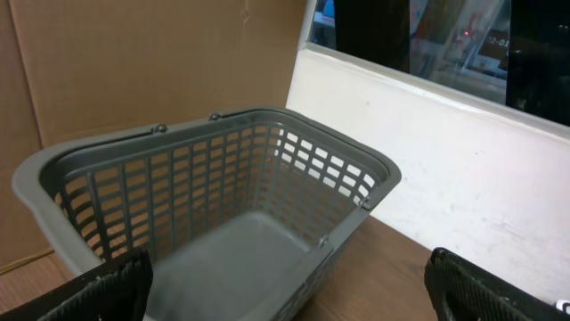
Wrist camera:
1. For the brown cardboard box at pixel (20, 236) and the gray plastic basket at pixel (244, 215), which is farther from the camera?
the gray plastic basket
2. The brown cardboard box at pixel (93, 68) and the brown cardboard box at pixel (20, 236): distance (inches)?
~12 inches
